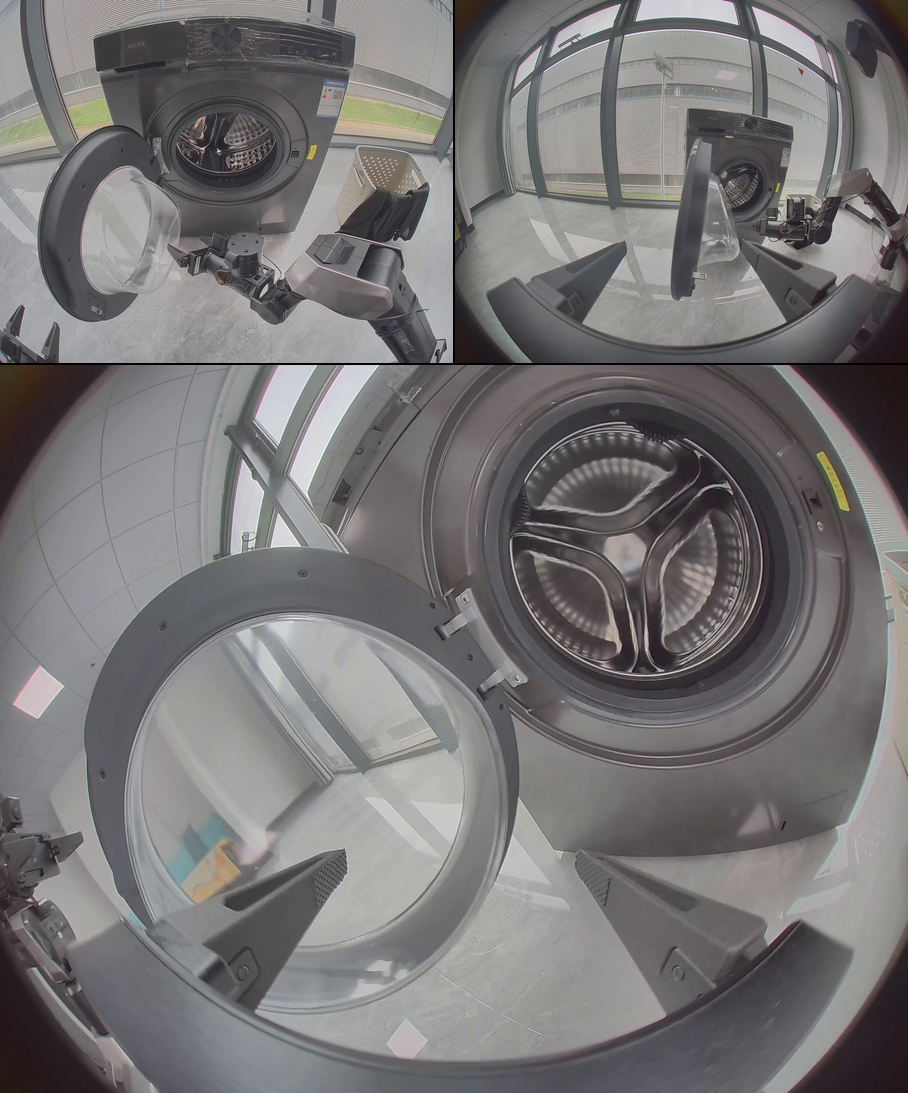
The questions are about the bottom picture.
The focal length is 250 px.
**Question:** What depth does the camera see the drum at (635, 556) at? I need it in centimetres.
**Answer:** 31.7 cm

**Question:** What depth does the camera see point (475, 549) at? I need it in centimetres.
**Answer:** 22.0 cm

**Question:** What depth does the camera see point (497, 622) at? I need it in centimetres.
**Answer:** 26.2 cm

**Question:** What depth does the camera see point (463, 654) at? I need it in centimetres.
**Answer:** 25.1 cm

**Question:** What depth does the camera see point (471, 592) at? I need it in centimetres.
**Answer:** 25.5 cm

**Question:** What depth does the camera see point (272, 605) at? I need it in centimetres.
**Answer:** 15.5 cm

